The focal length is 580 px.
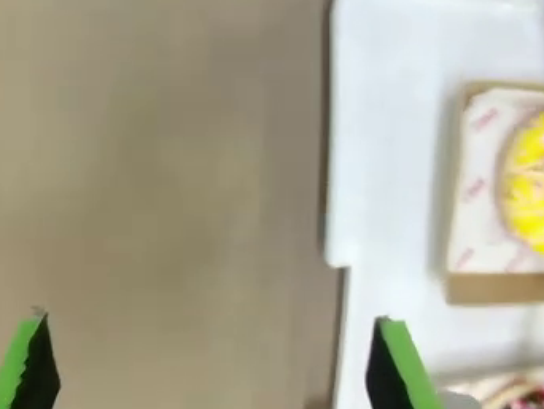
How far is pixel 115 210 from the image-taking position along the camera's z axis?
1.066 ft

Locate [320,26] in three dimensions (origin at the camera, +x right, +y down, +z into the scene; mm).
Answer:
(30, -103, 325)

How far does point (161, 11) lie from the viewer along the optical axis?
1.014 feet

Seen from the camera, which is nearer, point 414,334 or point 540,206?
point 540,206

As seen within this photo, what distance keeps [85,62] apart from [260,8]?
0.10 m

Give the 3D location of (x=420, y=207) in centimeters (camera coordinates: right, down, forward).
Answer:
(9.1, 0.2, 34.7)

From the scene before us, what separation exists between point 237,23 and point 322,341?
0.20m

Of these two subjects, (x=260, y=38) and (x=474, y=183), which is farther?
(x=474, y=183)

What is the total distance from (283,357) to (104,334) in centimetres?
11.3

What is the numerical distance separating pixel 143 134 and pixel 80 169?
0.04m

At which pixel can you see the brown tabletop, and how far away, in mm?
[121,99], 314 mm

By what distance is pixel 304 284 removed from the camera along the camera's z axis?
351 mm

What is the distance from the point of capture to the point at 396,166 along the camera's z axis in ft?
1.11

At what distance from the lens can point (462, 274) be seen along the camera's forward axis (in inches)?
14.19

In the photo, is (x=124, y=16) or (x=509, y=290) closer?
(x=124, y=16)

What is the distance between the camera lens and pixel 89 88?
31.0 cm

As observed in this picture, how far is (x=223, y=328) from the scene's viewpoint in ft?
1.14

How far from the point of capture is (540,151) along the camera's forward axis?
32.7 cm
